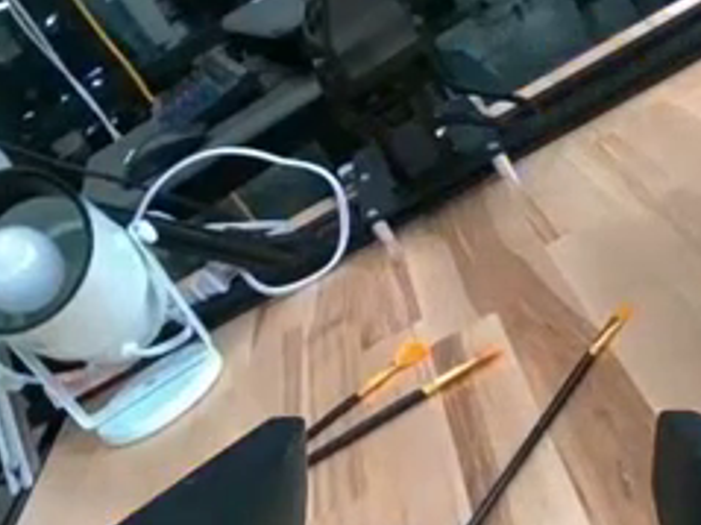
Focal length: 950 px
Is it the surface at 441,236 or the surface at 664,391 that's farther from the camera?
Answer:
The surface at 441,236.
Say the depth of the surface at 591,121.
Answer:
Around 73.1 cm.
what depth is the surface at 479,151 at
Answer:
Around 74.7 cm.
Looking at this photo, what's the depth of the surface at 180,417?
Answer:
Around 66.7 cm.
